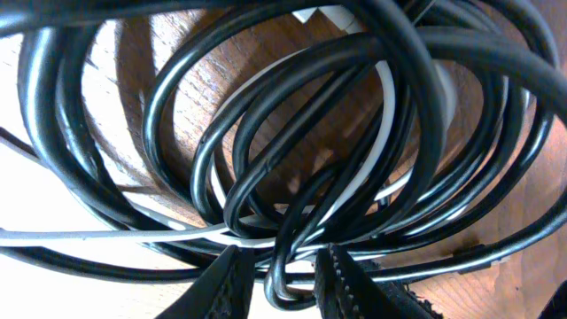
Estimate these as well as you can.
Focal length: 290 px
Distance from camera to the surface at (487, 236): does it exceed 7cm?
yes
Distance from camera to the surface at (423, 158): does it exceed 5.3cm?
yes
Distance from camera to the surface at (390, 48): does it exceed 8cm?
no
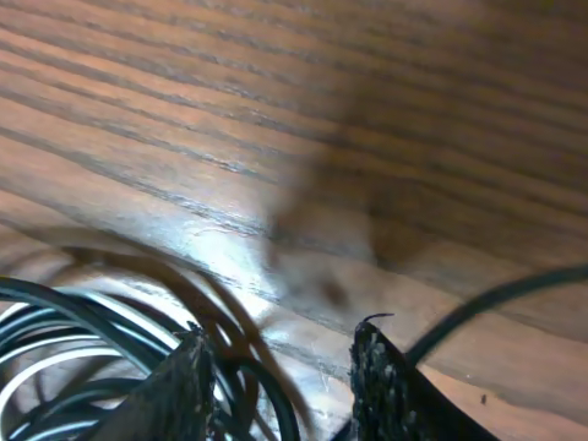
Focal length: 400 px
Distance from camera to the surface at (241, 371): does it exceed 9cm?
yes
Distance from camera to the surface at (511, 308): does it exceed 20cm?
no
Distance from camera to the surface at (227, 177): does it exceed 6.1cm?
yes
